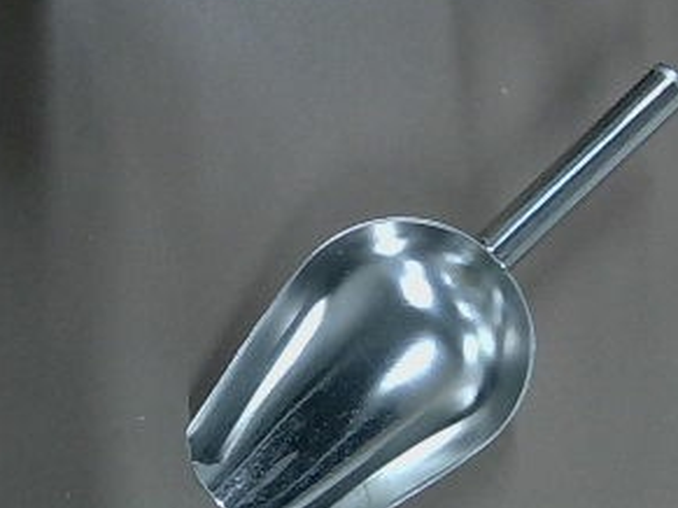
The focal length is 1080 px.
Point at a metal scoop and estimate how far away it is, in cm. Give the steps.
Location: (385, 367)
Edges: (401, 217), (521, 398)
Apparent span = √((521 - 401)² + (398 - 217)²) = 217 px
Real span ≈ 8.2 cm
Distance from the camera = focal length · real span / apparent span = 1080 · 8.2 / 217 = 40.8 cm
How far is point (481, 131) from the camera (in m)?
0.451
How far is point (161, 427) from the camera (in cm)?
44.5
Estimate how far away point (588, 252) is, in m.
0.448
